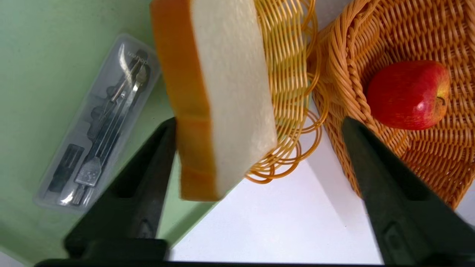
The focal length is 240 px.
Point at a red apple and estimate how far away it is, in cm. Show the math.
Pixel: (406, 94)
Edges: (408, 60), (408, 129)
Size in pixels = 129 - 60 = 69 px
Physical size ≈ 7.4 cm
Depth = focal length * physical size / size in pixels = 240 * 7.4 / 69 = 25.7 cm
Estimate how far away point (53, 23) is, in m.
0.152
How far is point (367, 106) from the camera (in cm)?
18.0
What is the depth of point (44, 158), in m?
0.160
